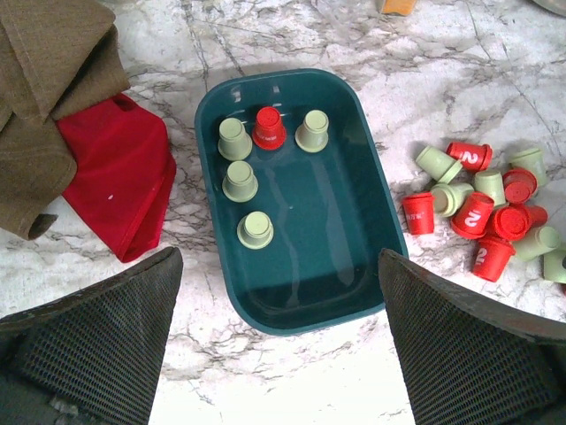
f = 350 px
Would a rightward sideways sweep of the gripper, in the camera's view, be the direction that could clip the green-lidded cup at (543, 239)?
yes

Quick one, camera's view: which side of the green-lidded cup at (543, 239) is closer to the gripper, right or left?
left

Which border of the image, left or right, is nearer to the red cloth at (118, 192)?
left

